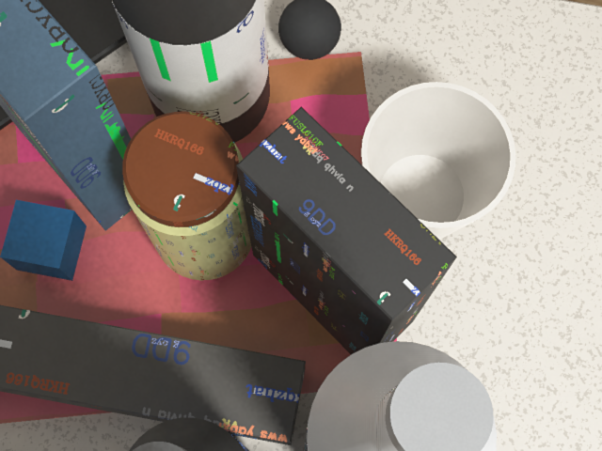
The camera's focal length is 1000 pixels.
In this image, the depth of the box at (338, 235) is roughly 432 millimetres.
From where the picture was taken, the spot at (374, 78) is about 644 millimetres away.
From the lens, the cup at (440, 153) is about 616 millimetres away.
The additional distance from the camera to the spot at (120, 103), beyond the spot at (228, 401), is 86 millimetres.
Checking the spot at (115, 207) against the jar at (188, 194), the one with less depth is the jar at (188, 194).
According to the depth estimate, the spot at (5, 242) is 576 millimetres from the camera.
